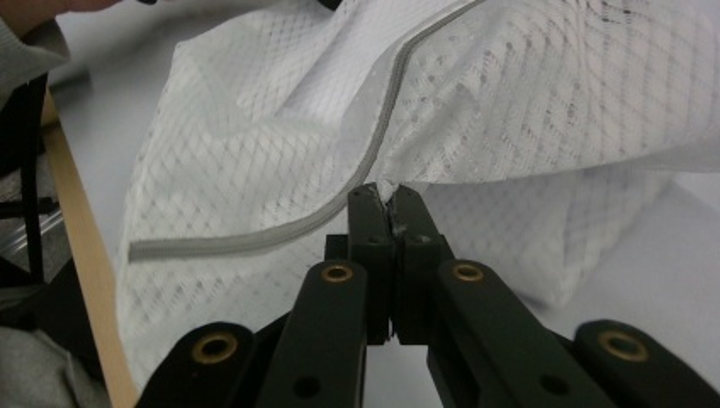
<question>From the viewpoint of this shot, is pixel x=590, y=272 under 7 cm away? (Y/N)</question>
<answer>N.</answer>
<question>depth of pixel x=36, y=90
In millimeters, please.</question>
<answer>295 mm.</answer>
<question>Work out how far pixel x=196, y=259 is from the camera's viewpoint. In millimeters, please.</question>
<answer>164 mm.</answer>
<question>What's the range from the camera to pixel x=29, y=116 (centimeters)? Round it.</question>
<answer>29 cm.</answer>
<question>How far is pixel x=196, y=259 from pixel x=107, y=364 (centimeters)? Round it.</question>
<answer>9 cm.</answer>
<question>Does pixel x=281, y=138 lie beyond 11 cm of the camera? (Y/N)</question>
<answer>Y.</answer>
